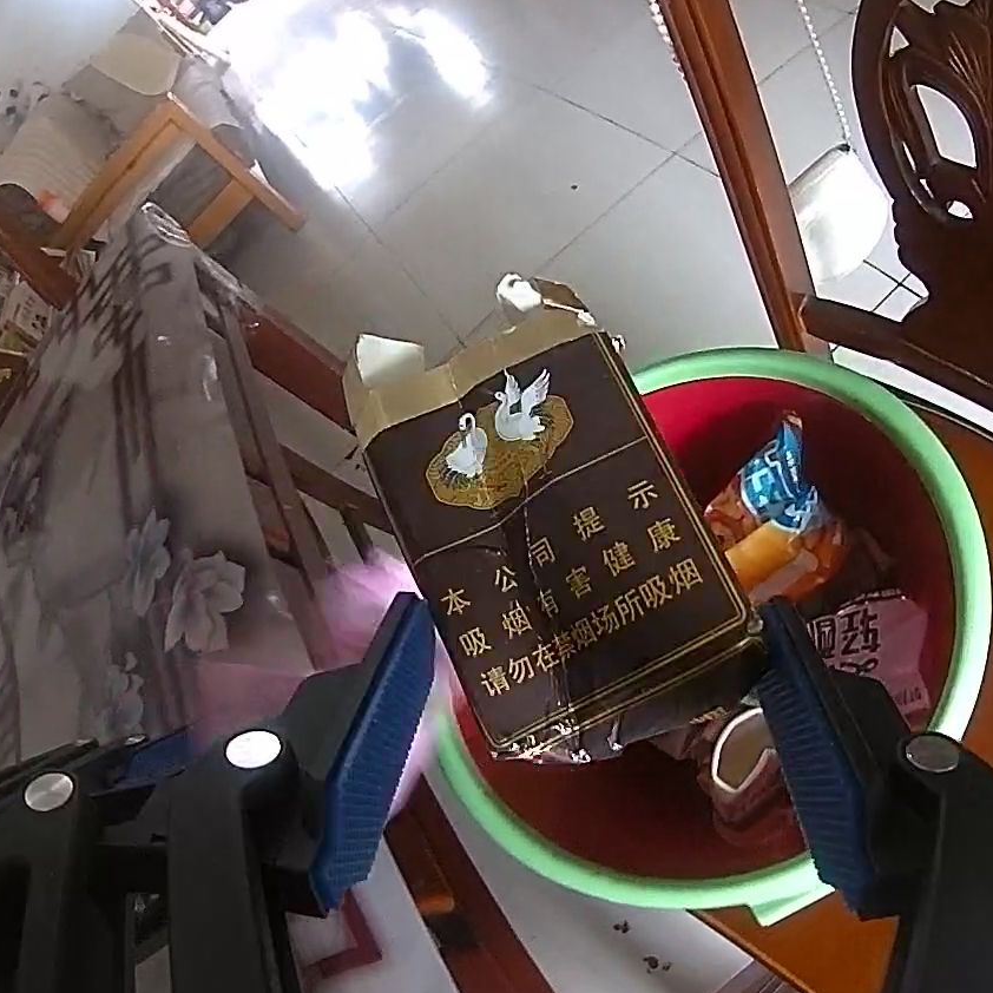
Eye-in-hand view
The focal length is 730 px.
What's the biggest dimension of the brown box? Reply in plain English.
Measured along its longest side, the brown box is about 74 millimetres.
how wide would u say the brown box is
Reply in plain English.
The span of the brown box from edge to edge is 46 millimetres.
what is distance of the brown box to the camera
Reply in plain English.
The brown box lies at roughly 112 millimetres from the camera.
